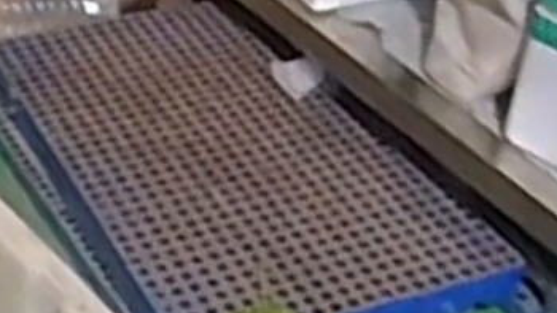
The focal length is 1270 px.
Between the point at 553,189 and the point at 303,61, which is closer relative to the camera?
the point at 553,189

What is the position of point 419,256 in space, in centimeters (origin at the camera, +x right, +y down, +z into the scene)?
(14.8, 10.6, 137.8)

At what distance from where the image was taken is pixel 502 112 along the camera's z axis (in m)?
1.421

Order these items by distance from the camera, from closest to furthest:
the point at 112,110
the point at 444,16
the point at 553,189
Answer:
1. the point at 553,189
2. the point at 444,16
3. the point at 112,110

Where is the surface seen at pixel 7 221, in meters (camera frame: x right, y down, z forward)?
(-0.191, 0.046, 0.884)

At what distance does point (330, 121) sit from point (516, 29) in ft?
1.039

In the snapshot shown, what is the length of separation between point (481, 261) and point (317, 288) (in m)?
0.191

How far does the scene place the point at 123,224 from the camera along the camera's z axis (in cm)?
137.2

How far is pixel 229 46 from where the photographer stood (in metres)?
1.707

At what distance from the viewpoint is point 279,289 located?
131.6 centimetres

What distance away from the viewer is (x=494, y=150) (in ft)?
4.464

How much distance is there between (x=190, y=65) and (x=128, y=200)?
12.43 inches

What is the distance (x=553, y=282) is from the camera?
1.396m

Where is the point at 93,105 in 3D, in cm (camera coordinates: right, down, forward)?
(-23.4, -6.4, 159.0)

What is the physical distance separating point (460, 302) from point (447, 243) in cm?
6.4

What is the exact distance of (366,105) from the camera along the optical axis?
1533 mm

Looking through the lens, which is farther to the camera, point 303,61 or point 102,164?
point 303,61

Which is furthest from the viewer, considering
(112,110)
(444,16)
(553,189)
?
(112,110)

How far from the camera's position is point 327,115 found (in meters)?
1.596

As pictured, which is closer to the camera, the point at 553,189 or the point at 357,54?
the point at 553,189

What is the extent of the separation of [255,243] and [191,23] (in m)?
0.483

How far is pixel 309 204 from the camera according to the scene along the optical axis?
57.34 inches

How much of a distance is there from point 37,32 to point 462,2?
57.6 cm
